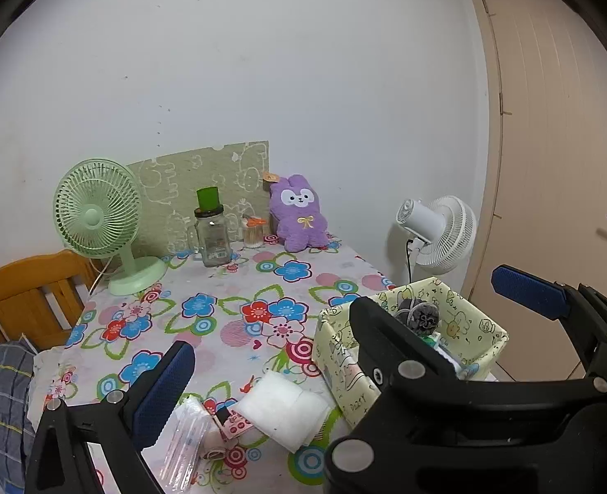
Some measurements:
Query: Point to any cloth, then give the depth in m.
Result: (287, 407), 0.24 m
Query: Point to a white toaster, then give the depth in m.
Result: I don't see any white toaster in this image.
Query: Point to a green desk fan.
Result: (101, 225)
